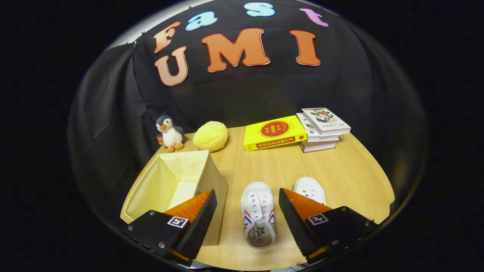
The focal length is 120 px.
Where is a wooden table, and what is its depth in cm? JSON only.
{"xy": [287, 166], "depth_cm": 40.0}
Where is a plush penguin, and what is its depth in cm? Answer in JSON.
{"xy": [170, 133], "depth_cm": 57.5}
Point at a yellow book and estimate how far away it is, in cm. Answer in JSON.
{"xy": [273, 132], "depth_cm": 50.7}
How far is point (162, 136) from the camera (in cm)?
60.6
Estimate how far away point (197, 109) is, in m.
0.765
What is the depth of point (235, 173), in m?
0.414
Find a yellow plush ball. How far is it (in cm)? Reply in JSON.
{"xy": [210, 136], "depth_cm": 50.2}
